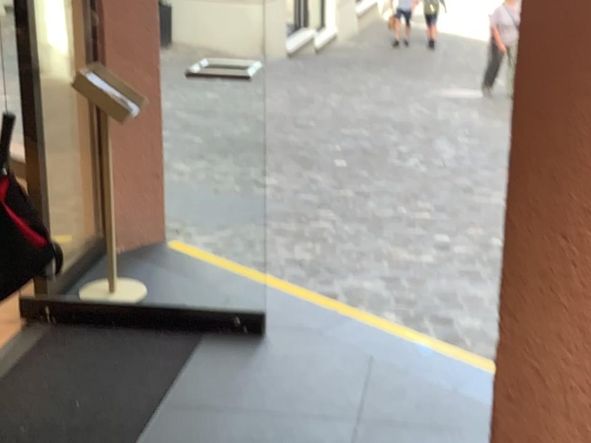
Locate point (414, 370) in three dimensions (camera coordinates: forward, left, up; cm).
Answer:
(330, -39, -48)

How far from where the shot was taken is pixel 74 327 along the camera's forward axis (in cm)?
359

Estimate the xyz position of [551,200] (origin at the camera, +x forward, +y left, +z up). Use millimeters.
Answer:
(2074, -532, 44)

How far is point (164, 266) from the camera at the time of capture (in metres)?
4.03

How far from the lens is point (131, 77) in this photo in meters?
4.33

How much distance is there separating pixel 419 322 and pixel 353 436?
102 cm

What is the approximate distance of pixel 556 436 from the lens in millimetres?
2202

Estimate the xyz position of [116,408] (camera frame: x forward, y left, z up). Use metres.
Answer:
(3.06, 0.53, -0.55)

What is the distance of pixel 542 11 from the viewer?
6.47 feet

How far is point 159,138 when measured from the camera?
453cm

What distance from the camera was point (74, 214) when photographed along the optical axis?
427 centimetres

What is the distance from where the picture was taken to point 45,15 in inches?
167

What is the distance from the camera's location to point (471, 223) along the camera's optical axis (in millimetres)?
4863
